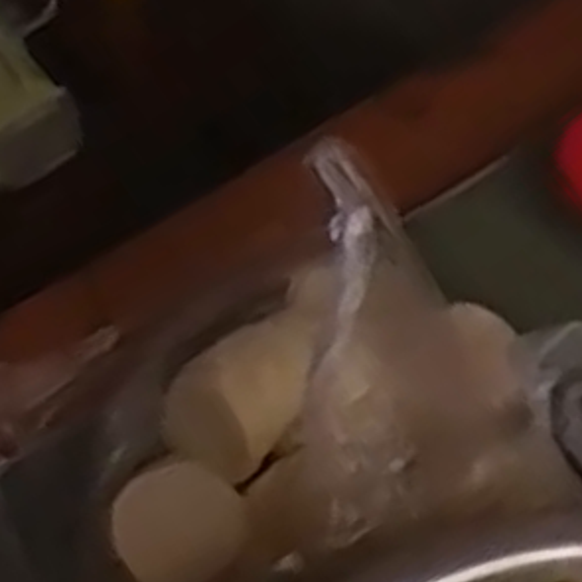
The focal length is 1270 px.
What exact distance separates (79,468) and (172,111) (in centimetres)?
96.5

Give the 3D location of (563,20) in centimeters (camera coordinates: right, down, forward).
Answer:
(14.4, -14.4, 67.3)

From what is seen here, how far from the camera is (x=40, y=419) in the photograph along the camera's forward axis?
1.600 ft

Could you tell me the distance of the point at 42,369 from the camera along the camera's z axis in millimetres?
490

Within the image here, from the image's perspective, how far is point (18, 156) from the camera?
0.872 m

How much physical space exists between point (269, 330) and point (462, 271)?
0.421ft

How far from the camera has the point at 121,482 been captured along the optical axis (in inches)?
17.75

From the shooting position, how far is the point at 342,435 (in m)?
0.393

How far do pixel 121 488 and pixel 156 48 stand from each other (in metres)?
0.916

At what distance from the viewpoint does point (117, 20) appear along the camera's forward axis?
124.7 centimetres

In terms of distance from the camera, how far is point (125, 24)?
1.259 m

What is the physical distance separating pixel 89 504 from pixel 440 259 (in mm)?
201

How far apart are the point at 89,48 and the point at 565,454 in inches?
36.70

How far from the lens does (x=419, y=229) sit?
1.873 ft

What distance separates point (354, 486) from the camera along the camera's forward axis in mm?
390

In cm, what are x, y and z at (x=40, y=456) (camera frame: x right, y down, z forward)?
(-9.3, 6.1, 47.2)

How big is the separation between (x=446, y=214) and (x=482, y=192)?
0.019m

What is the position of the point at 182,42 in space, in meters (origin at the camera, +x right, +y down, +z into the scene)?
(-0.113, -0.259, 1.305)
